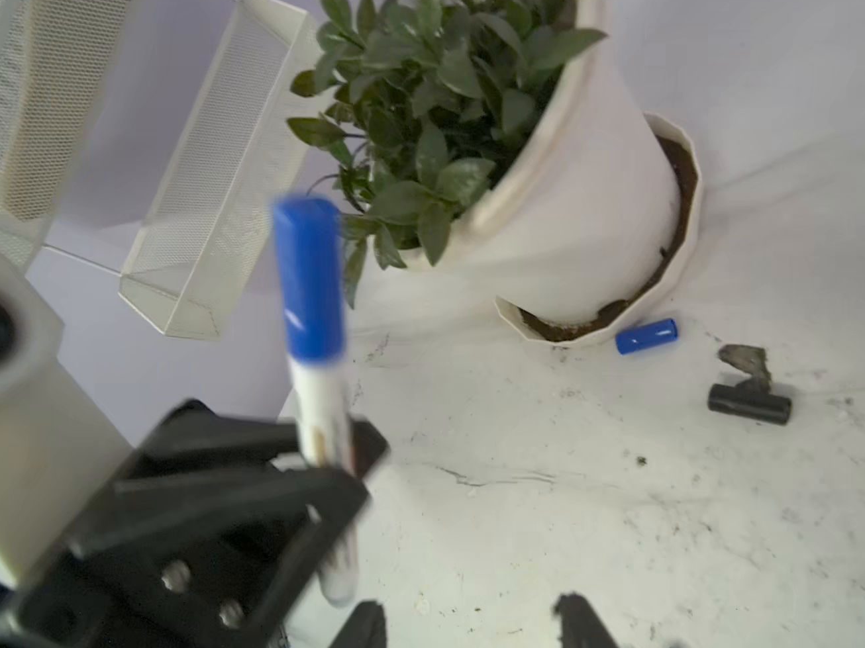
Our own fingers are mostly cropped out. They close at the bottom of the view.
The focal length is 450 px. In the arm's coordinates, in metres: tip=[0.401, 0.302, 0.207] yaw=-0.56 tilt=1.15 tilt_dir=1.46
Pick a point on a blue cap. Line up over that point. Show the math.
Blue cap: at (305, 216)
Where the gripper would land: (726, 620)
Offset right in the image ≈ 0.007 m, after correcting for the viewing angle (in raw pixels, the point is left of the landing spot)
Offset up in the image ≈ 0.066 m
Image right, in the arm's axes = (cos(yaw), sin(yaw)) = (cos(-0.56), sin(-0.56)) = (0.847, -0.531)
Image up, in the arm's axes = (-sin(yaw), cos(yaw)) = (0.531, 0.847)
Move = offset right × image right + offset up × image up = 0.007 × (0.847, -0.531) + 0.066 × (0.531, 0.847) = (0.041, 0.052) m
Goal = tip + move = (0.401, 0.302) + (0.041, 0.052) = (0.442, 0.354) m
Distance to move = √(0.041² + 0.052²) = 0.066 m
Lined up to begin with (within 0.02 m)? 0.066 ≥ 0.02, so no
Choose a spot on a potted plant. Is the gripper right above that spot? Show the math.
Potted plant: at (507, 172)
Where the gripper would land: (726, 620)
Offset right in the image ≈ -0.002 m
Offset up in the image ≈ 0.157 m
Image right, in the arm's axes = (cos(yaw), sin(yaw)) = (cos(-0.56), sin(-0.56)) = (0.847, -0.531)
Image up, in the arm's axes = (-sin(yaw), cos(yaw)) = (0.531, 0.847)
Move = offset right × image right + offset up × image up = -0.002 × (0.847, -0.531) + 0.157 × (0.531, 0.847) = (0.082, 0.134) m
Goal = tip + move = (0.401, 0.302) + (0.082, 0.134) = (0.483, 0.436) m
Distance to move = √(0.082² + 0.134²) = 0.157 m
Lined up (within 0.02 m)? 0.157 ≥ 0.02, so no
